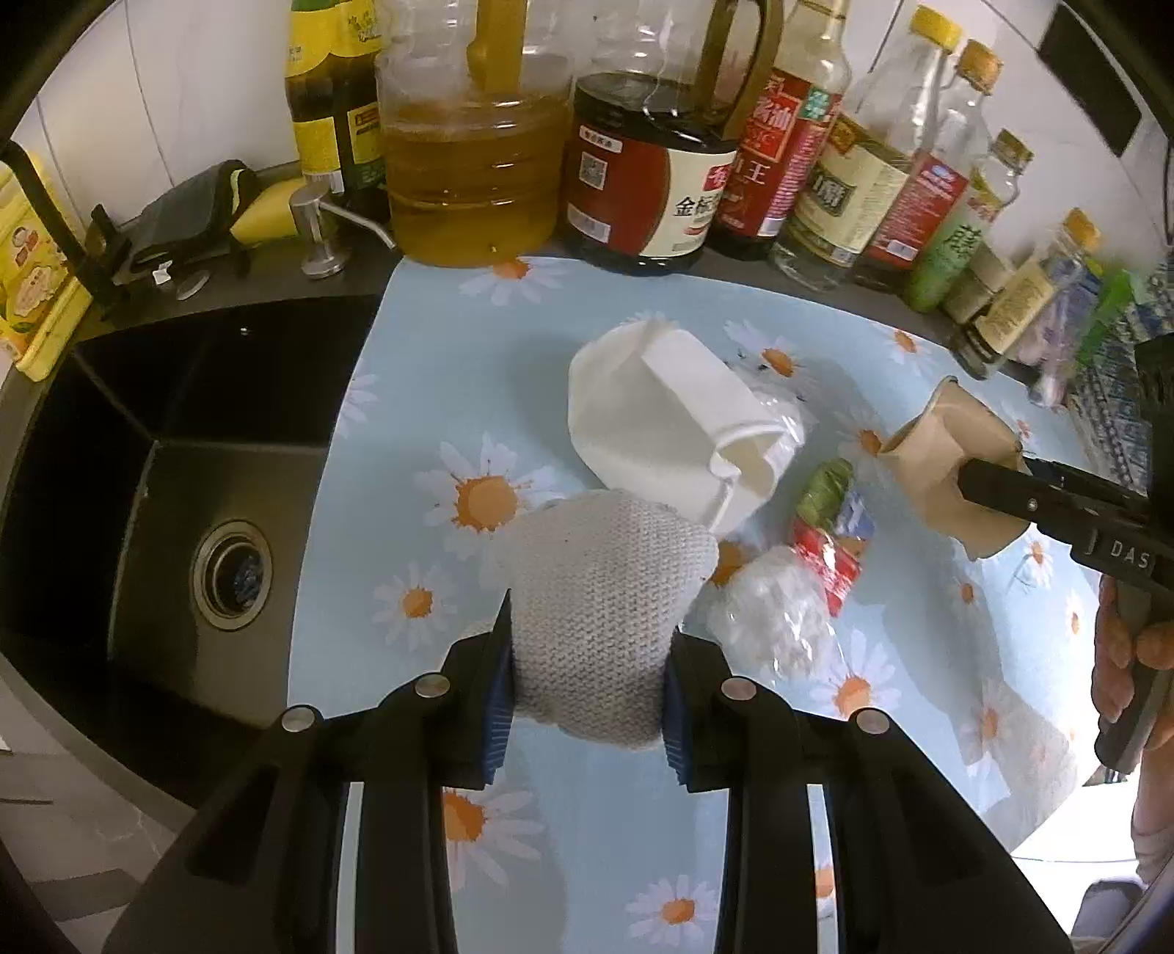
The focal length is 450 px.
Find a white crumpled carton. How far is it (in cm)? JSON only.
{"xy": [668, 426], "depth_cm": 14.8}
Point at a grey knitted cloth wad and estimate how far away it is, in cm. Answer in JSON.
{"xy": [602, 588], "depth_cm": 9.3}
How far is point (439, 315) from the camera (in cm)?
23.1
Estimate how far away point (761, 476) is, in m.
0.163
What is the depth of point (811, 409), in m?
0.239
